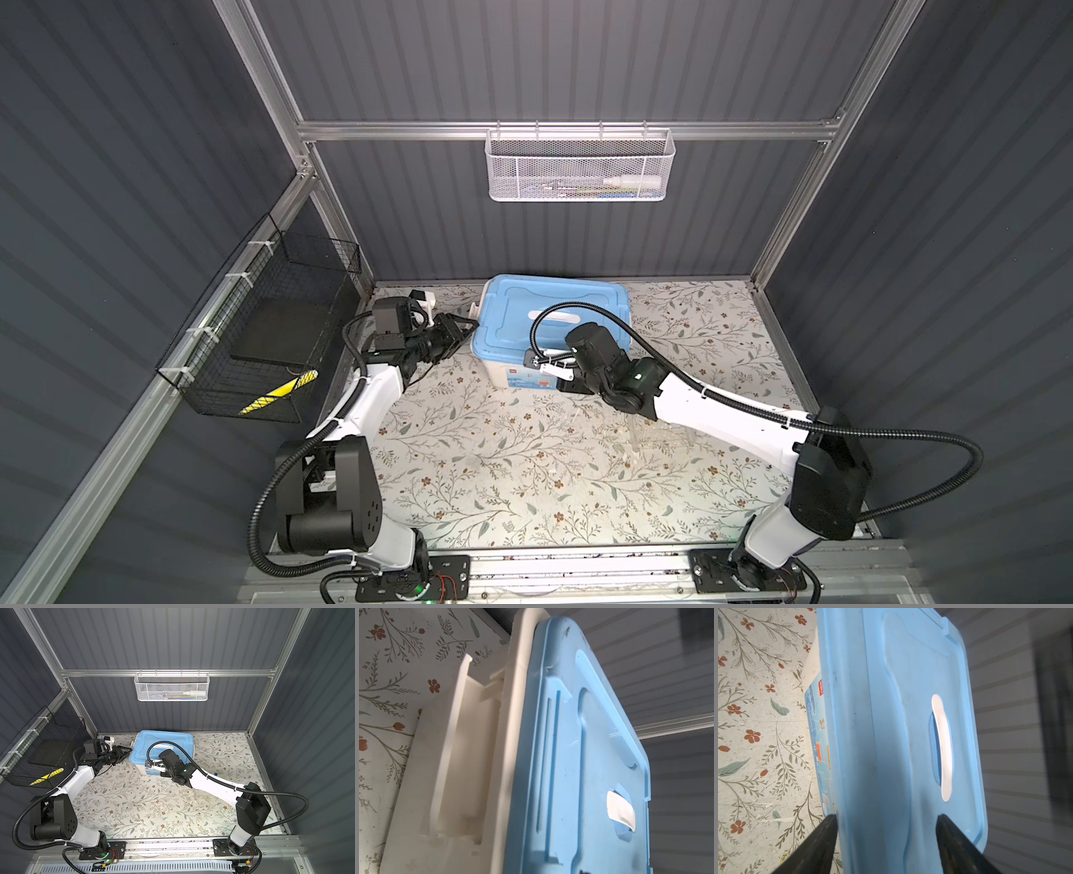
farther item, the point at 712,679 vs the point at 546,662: point at 712,679
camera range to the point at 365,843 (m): 0.204
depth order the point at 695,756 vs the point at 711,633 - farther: point at 695,756
